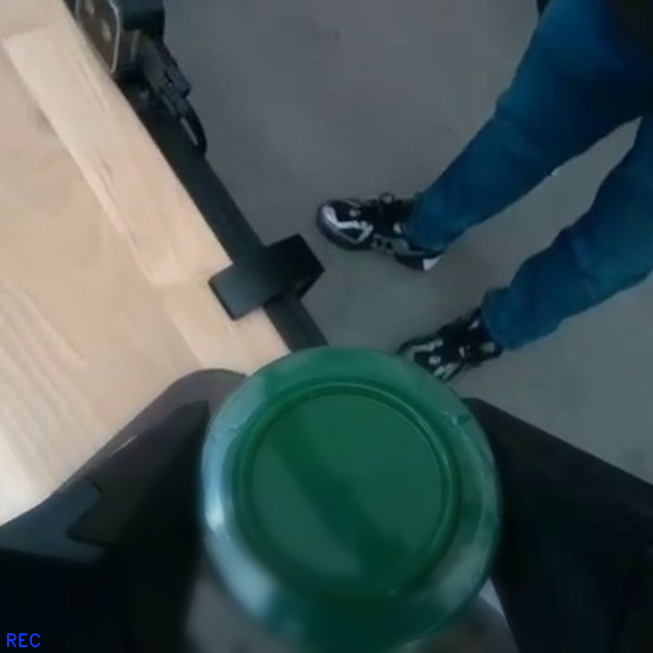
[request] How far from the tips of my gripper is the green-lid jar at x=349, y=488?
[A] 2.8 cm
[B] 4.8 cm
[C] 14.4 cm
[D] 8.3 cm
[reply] [A] 2.8 cm
